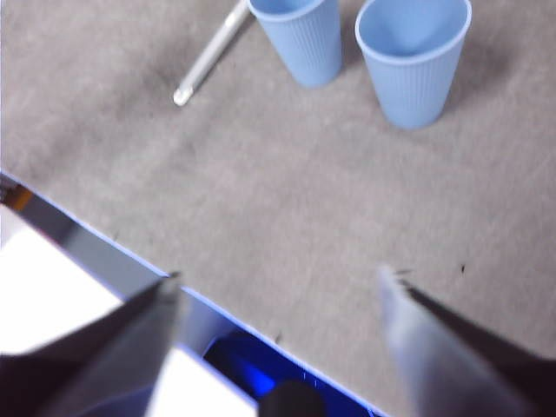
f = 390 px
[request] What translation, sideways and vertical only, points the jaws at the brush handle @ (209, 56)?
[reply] 91 mm left / 70 mm up
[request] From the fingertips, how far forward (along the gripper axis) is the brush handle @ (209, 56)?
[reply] 402 mm
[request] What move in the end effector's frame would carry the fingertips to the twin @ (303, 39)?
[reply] 18 mm right / 85 mm up / 270 mm forward
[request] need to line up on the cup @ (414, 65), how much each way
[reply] 91 mm right / 65 mm up
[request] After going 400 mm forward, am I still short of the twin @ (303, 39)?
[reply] No
